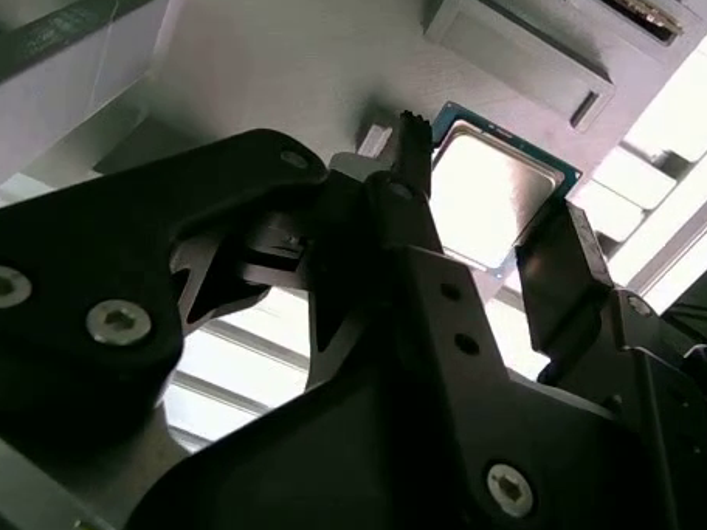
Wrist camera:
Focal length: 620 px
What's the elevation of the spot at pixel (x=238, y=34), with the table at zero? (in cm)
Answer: 0.0 centimeters
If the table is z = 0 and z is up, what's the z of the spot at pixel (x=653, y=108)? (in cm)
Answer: 0.0 centimeters
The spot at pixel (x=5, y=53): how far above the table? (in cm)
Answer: 7.2 centimeters
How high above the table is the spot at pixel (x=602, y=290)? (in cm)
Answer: 9.2 centimeters
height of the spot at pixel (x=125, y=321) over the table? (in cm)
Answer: 14.1 centimeters
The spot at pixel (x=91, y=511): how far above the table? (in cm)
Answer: 15.8 centimeters
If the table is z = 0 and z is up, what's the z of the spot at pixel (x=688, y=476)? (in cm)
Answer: 14.6 centimeters
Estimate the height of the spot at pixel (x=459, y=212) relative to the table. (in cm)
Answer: 5.8 centimeters
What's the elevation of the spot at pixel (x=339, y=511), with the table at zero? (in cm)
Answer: 15.6 centimeters
